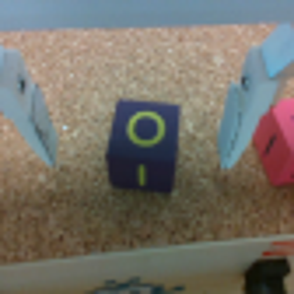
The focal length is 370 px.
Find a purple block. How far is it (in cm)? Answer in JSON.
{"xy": [141, 152], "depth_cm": 17.7}
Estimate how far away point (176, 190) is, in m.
0.203
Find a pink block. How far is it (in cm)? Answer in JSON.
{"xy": [274, 134], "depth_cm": 19.1}
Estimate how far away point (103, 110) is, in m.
0.232
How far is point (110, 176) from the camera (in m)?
0.193
